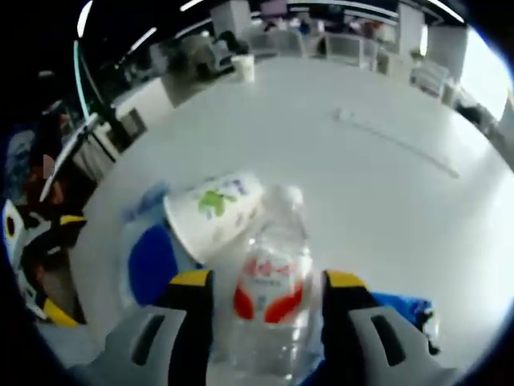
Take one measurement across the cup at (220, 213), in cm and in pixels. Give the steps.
Real size ≈ 5.4 cm
Edge pixels: (197, 186), (238, 234)
Size in pixels = √((238 - 197)² + (234 - 186)²) = 63 px
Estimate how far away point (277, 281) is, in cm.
9.5
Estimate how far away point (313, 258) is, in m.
0.151
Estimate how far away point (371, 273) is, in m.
0.131
